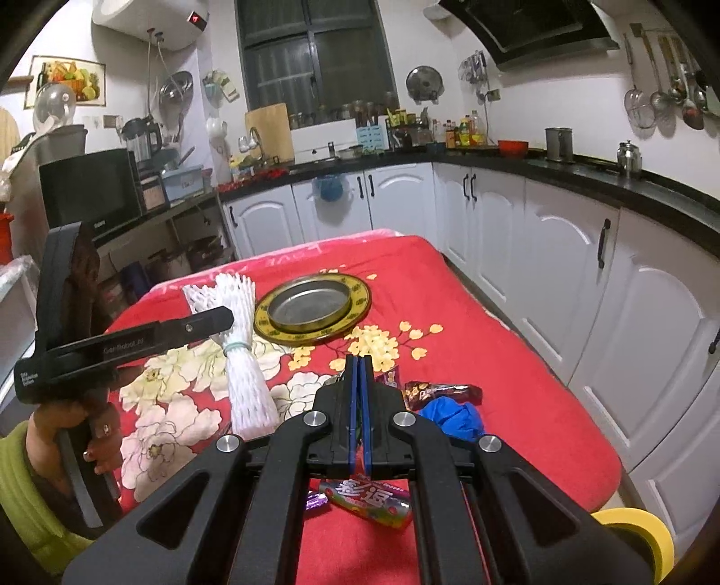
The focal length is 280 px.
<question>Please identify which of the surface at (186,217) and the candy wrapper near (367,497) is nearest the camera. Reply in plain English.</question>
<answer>The candy wrapper near (367,497) is nearer the lens.</answer>
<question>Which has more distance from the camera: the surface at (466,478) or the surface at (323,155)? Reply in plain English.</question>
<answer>It's the surface at (323,155).</answer>
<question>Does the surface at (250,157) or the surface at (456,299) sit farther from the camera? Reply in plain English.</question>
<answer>The more distant is the surface at (250,157).</answer>
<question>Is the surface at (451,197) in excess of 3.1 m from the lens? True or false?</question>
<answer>false</answer>
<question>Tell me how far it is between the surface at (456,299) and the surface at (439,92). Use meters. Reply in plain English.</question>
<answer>It comes to 2.08 m.</answer>
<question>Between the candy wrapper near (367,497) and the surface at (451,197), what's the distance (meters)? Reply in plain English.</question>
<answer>About 1.45 m, straight-line.</answer>
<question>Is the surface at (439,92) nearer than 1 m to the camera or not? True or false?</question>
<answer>false</answer>
